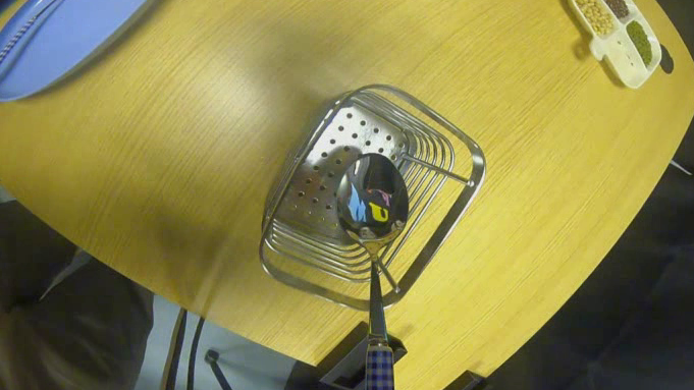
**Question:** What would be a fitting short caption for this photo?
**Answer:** Spoon held over a wire basket

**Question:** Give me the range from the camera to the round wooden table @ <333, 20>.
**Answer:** 214 mm

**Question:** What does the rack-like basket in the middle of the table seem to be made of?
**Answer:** shiny metal

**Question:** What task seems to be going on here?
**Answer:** moving a spoon at the basket

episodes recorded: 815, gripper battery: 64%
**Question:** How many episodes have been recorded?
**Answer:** 815 episodes

